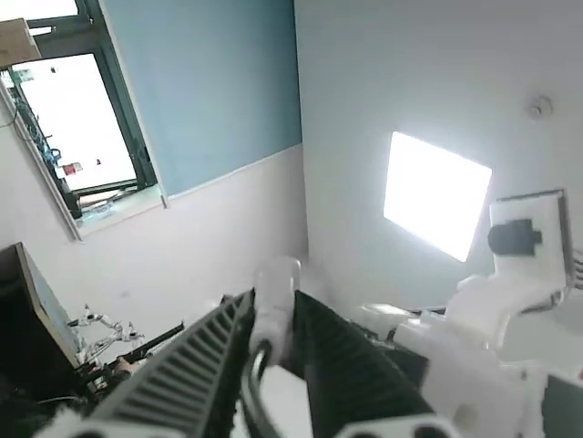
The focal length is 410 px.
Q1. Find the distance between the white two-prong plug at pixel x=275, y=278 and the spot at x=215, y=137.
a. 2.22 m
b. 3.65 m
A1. a. 2.22 m

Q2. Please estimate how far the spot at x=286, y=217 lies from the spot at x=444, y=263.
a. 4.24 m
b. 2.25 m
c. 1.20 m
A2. c. 1.20 m

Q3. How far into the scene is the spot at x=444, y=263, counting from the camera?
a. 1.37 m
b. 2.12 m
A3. b. 2.12 m

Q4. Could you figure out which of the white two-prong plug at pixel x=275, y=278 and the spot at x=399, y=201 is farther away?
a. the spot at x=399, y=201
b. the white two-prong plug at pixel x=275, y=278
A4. a. the spot at x=399, y=201

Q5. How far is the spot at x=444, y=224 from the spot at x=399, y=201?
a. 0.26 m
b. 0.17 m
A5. a. 0.26 m

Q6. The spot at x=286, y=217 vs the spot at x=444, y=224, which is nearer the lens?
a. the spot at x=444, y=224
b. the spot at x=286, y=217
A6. a. the spot at x=444, y=224

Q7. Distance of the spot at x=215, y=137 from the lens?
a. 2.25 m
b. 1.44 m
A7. a. 2.25 m

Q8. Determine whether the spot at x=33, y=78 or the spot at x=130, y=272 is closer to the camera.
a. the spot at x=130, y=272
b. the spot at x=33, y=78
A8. b. the spot at x=33, y=78

